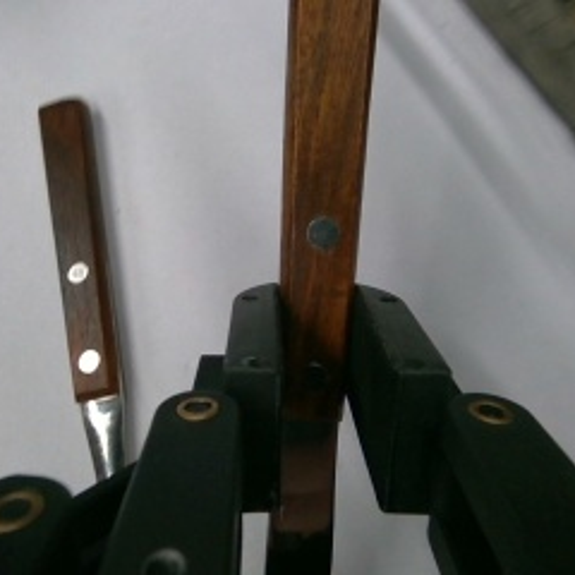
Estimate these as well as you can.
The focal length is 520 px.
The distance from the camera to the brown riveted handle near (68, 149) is 16 cm.
